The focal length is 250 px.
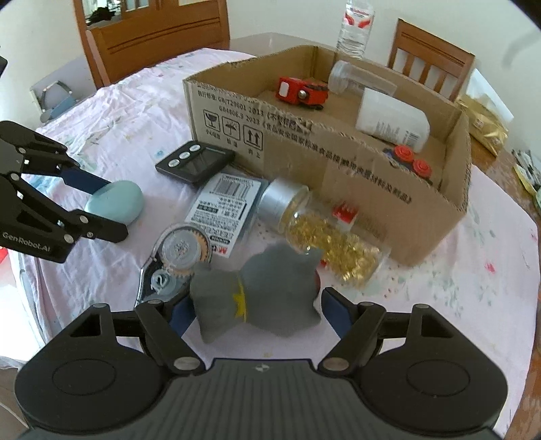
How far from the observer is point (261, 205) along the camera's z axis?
0.570 ft

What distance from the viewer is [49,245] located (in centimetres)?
10.6

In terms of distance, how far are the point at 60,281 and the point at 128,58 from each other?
548 mm

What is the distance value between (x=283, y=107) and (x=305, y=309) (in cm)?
23.8

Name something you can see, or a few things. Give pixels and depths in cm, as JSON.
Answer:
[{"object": "grey plush toy", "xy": [261, 298], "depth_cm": 11.8}]

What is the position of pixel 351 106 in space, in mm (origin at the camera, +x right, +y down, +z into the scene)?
(121, -171, 296)

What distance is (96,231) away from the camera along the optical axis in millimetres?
155

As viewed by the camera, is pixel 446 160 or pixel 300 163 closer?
pixel 300 163

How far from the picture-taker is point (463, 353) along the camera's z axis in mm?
48

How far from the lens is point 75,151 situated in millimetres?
252

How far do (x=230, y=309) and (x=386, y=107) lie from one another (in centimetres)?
25.6

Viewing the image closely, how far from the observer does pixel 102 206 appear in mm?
179

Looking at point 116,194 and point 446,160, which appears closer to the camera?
point 116,194

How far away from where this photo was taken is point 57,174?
0.158 m

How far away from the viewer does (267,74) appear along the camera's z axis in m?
0.275

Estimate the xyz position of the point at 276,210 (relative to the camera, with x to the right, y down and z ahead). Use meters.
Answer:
(0.010, -0.015, 0.169)

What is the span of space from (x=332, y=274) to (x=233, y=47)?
1.915 ft
